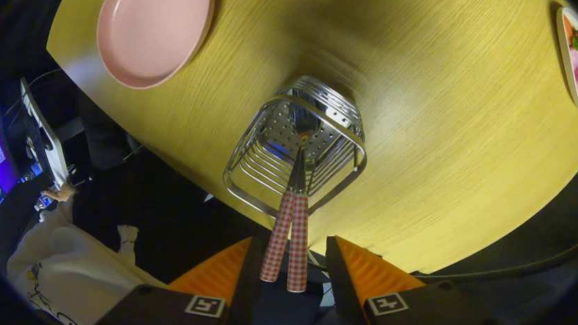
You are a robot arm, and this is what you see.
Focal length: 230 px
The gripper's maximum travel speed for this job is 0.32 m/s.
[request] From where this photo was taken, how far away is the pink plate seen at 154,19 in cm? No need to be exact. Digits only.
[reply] 18
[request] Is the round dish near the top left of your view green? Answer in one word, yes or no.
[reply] No
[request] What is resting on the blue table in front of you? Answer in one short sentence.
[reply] The table is yellow wood rather than blue, and a metal rack with checkered-handled utensils is on it.
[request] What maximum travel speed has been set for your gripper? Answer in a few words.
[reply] 0.32 m/s
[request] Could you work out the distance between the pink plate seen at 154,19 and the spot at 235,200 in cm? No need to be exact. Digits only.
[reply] 31
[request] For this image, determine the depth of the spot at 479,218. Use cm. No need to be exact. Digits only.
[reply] 25
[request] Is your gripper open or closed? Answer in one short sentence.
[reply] My gripper is open, with a gap between its two fingers.
